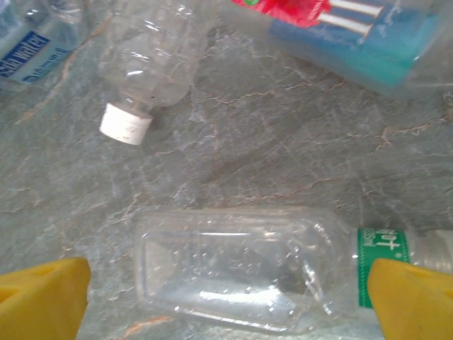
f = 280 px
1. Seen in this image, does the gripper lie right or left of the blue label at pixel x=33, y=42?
right
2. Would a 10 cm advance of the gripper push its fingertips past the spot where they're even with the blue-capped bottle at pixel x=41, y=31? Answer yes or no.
no
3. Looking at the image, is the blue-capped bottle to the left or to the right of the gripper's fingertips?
left
